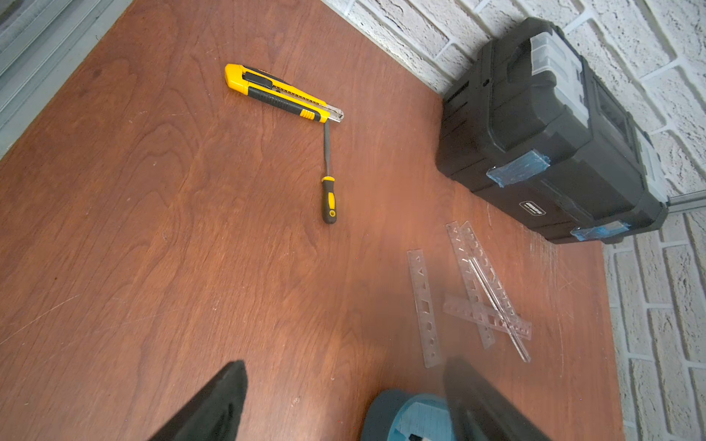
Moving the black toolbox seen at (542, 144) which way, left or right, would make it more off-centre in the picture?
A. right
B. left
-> A
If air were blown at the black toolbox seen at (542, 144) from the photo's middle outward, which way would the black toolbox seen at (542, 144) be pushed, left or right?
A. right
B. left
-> A
